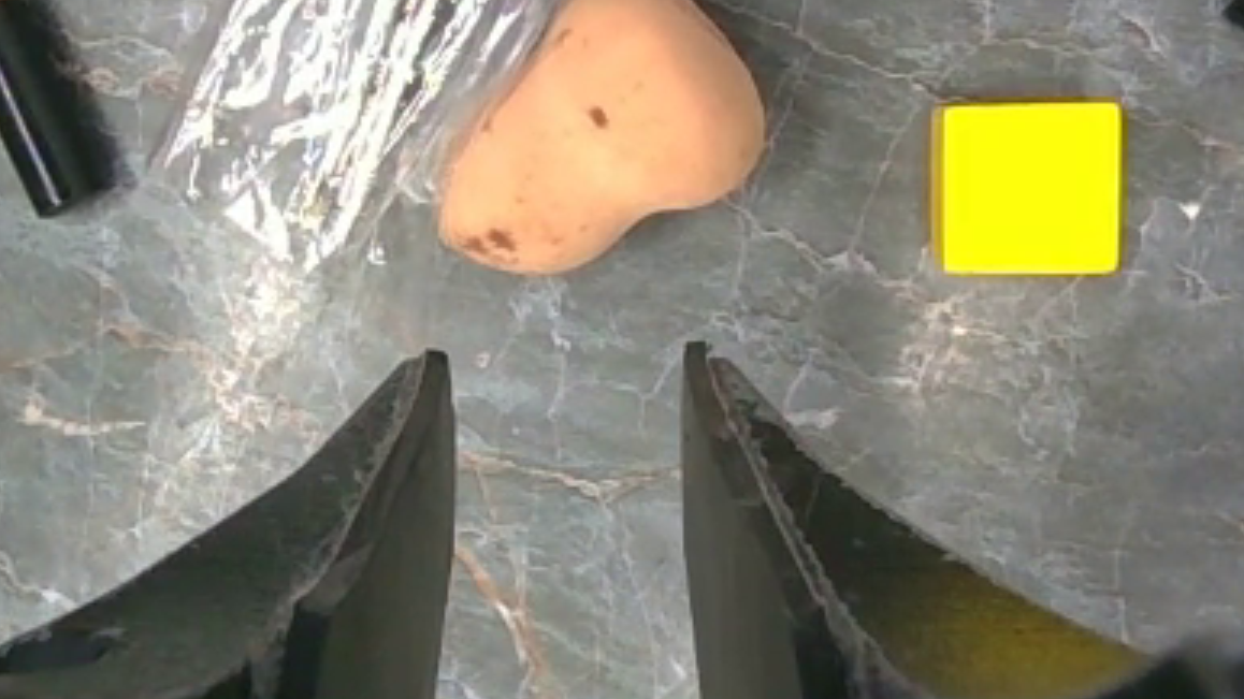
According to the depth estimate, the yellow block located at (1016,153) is 20 centimeters from the camera.
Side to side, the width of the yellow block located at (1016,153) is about 3 centimeters.
